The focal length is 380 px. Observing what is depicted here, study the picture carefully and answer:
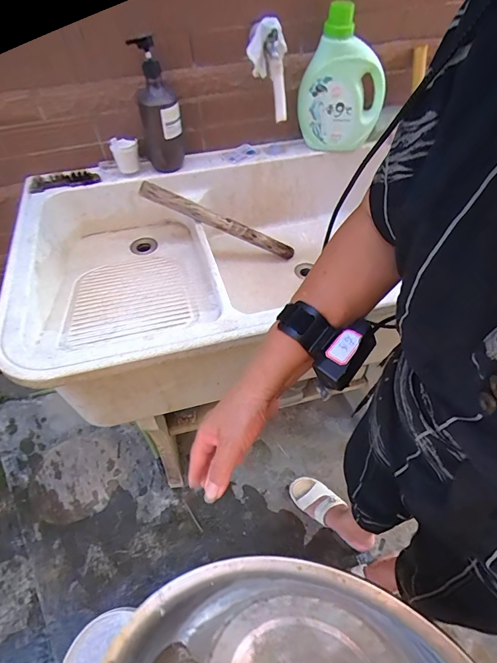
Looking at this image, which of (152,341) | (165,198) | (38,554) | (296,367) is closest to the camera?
(296,367)

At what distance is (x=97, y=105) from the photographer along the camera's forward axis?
2.889 ft

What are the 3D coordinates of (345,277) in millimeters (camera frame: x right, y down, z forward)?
(93, -52, 363)

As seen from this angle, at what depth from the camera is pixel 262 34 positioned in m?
0.738

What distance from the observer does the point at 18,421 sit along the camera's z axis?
4.225ft

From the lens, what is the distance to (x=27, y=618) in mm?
1039

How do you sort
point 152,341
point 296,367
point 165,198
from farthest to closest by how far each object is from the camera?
point 165,198 > point 152,341 > point 296,367

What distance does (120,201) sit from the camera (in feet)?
2.949

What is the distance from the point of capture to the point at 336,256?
1.219ft

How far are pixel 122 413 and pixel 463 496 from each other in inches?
22.42

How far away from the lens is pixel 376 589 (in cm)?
32.6

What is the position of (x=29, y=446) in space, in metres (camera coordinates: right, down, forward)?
(-0.724, 0.380, 1.247)

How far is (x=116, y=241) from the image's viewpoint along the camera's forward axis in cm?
92.7

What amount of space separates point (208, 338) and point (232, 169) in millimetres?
556

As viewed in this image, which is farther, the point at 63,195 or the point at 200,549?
the point at 200,549

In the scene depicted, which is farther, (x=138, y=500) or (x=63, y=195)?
(x=138, y=500)

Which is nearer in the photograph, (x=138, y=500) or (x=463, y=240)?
(x=463, y=240)

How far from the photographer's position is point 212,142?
36.10 inches

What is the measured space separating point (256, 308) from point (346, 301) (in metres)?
0.551

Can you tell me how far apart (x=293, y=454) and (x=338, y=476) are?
0.498 feet

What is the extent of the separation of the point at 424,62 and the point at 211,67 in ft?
1.710

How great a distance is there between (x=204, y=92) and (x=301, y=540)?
1170 mm

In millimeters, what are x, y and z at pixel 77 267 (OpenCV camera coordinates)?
(-385, -144, 848)
